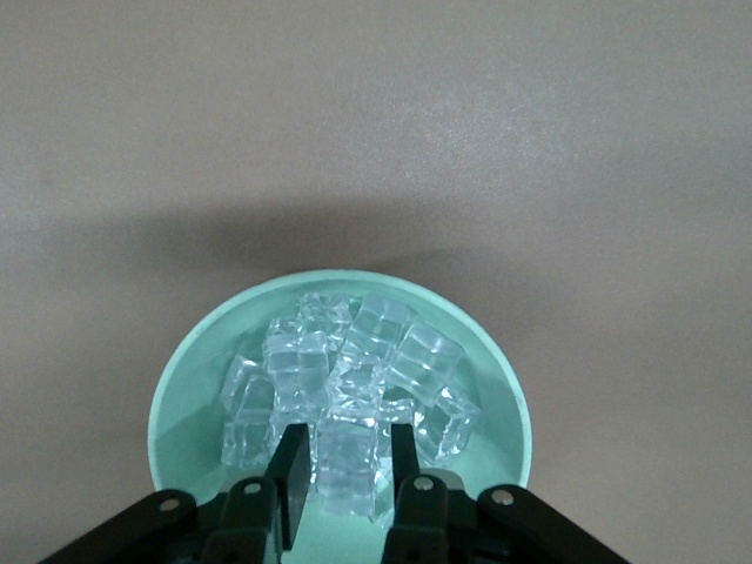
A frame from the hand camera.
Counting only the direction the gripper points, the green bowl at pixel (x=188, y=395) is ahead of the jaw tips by 0.4 inches.
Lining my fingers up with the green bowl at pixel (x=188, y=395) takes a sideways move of 2.4 inches to the left.
